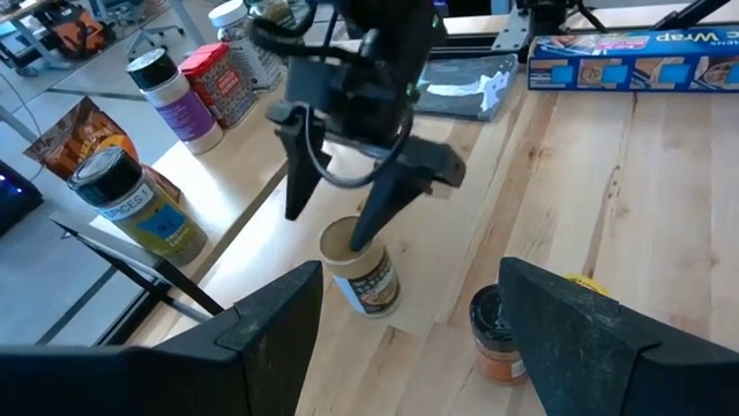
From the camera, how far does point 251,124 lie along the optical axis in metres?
0.455

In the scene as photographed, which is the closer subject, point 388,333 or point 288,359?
point 288,359

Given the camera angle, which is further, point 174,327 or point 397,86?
point 174,327

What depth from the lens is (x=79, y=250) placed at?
2054 mm

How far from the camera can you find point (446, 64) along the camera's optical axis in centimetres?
68.3

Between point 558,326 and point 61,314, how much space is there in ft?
7.533

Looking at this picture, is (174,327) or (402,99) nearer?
(402,99)

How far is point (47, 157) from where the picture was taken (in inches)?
11.42

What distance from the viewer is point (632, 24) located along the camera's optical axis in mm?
589

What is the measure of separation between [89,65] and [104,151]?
5.255 metres

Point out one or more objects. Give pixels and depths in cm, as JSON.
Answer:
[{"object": "tan-lidded jar", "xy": [360, 268], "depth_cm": 33.4}]

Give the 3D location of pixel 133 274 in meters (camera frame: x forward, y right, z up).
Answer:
(0.477, -0.307, -0.081)

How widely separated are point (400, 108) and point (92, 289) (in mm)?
2085

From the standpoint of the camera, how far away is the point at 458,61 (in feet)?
2.213

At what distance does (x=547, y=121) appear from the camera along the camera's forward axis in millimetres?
528

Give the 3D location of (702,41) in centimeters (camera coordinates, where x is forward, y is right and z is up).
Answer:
(46.0, 41.0, 21.1)

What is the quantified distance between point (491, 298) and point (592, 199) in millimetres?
236

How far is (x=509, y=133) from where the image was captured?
53.4cm
